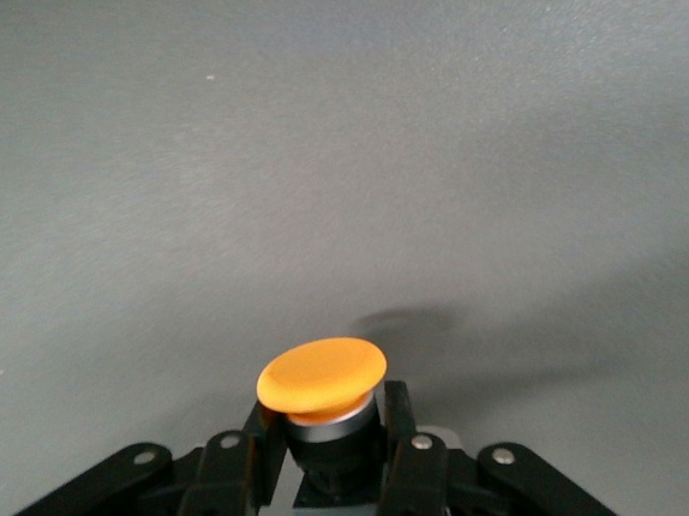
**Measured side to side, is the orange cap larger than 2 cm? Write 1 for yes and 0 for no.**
1

